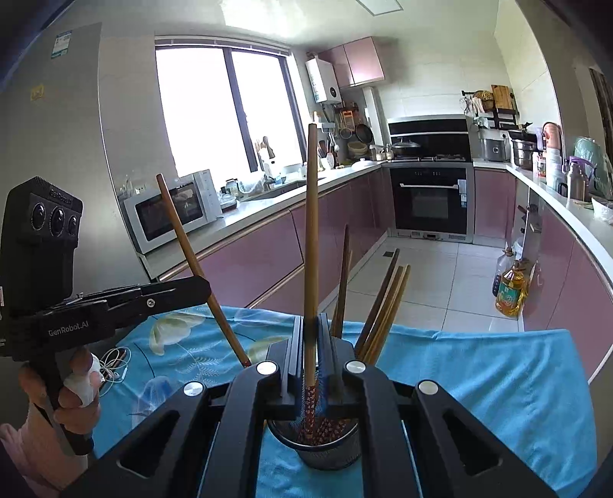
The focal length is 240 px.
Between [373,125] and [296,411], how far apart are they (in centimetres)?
292.0

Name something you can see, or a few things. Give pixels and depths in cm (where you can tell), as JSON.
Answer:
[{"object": "white cable", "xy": [115, 364]}, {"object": "cup", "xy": [326, 452]}, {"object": "blue flowered cloth", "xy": [479, 368], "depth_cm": 23.4}]

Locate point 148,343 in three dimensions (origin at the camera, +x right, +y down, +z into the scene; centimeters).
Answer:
(-37.1, 18.3, 43.6)

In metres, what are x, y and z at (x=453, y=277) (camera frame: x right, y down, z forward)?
(1.124, 0.095, 1.559)

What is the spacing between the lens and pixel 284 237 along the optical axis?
1.173m

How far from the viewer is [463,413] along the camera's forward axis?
0.048m

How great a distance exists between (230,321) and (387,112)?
9.188 feet

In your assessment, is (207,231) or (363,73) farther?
(363,73)

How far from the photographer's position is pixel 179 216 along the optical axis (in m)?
0.896

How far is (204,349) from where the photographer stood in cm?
39.7

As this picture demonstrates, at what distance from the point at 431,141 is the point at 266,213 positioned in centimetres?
203.1

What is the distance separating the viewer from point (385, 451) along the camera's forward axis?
41 millimetres

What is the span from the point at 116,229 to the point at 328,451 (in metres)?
0.692

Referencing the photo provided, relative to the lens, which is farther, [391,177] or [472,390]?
[391,177]

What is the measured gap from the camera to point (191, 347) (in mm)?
411

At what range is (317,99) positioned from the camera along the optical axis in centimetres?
203.7

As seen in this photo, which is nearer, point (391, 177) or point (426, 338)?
point (426, 338)

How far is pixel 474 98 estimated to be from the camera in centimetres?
148.3
